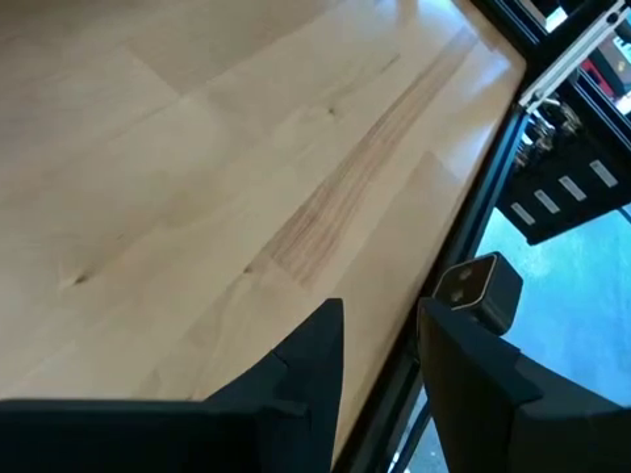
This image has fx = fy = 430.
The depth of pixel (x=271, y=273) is 9 in.
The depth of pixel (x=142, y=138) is 9 in.
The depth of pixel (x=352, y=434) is 9 in.
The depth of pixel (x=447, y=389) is 3 in.
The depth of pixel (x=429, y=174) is 13 in.
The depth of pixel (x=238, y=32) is 12 in.
